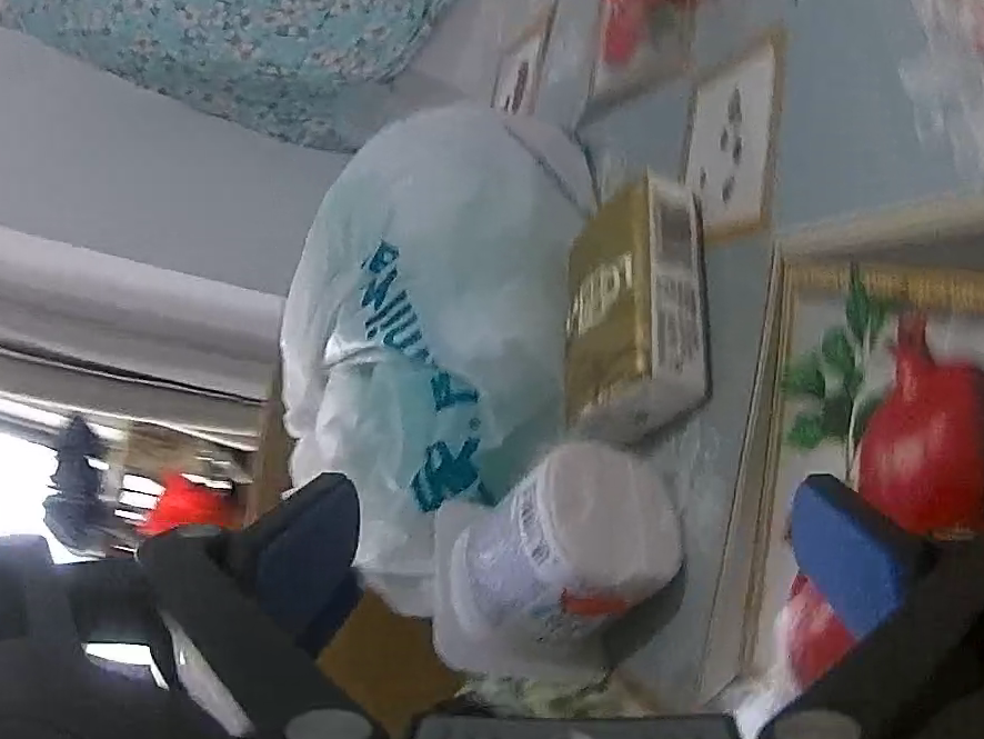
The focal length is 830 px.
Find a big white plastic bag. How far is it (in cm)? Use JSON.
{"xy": [422, 340], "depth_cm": 31.1}
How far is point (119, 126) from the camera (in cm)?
192.5
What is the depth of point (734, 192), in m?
0.27
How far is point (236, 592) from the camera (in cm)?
7.8
